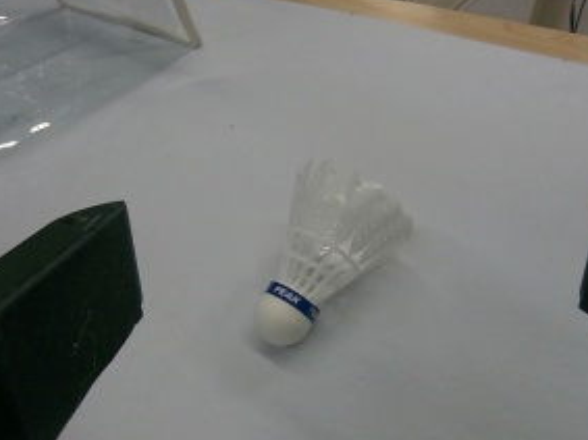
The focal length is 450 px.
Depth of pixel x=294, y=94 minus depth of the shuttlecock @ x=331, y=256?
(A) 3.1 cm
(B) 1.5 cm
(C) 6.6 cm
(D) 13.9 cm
(D) 13.9 cm
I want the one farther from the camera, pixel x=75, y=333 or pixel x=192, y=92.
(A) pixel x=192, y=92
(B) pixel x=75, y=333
(A) pixel x=192, y=92
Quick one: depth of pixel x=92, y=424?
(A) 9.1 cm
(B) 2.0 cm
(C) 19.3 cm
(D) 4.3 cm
(C) 19.3 cm
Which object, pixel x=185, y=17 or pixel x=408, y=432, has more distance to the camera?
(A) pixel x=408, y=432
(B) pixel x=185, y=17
(B) pixel x=185, y=17
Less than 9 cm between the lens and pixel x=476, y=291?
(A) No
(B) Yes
(A) No
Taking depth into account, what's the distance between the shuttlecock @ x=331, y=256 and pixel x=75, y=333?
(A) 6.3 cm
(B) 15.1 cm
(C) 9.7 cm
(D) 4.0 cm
(B) 15.1 cm
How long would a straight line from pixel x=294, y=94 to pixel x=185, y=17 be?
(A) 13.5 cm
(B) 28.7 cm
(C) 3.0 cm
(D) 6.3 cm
(A) 13.5 cm
